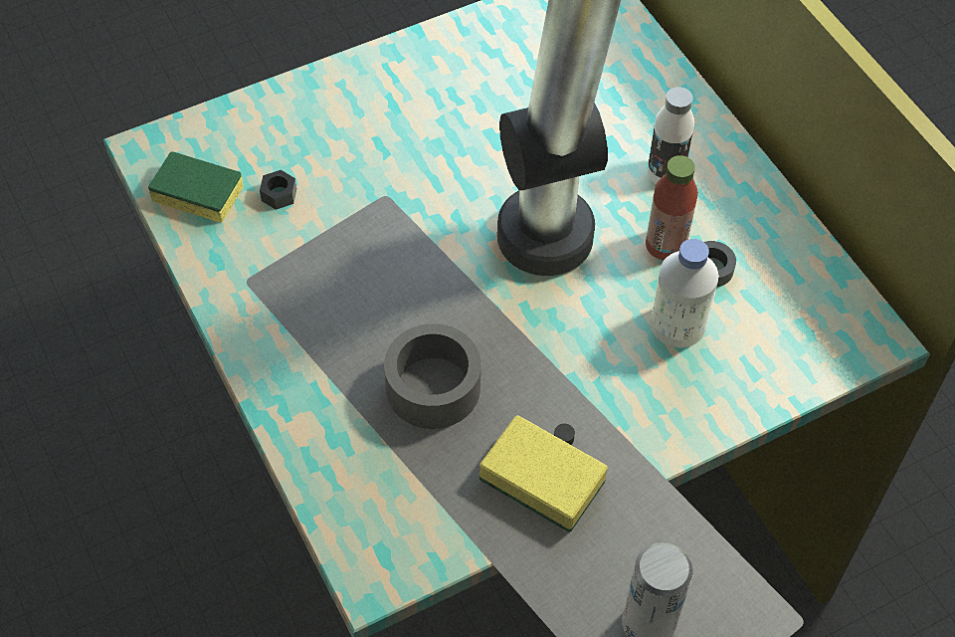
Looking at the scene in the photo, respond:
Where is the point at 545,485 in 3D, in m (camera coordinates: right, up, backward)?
(0.069, -0.169, -1.517)

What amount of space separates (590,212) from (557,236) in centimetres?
5.9

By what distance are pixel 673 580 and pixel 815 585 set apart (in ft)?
3.057

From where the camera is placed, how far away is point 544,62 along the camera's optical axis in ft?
4.675

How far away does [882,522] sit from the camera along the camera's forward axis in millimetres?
2298

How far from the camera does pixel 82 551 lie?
2.255 metres

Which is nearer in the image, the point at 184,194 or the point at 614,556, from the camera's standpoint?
the point at 614,556

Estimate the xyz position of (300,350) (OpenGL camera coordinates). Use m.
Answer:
(-0.194, -0.036, -1.643)

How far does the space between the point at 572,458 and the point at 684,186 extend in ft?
1.068

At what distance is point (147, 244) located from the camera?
2.577m

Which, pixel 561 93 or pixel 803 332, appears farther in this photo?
pixel 803 332

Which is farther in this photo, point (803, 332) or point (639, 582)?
point (803, 332)

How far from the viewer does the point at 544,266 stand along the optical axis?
1683mm

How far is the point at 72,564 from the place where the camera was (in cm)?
224.3

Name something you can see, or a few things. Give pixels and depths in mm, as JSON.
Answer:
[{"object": "bottle", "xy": [684, 296], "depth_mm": 1571}]

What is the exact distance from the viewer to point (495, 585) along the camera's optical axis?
2.232 m

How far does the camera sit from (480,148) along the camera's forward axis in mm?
1808

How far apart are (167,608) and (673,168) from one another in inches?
42.14
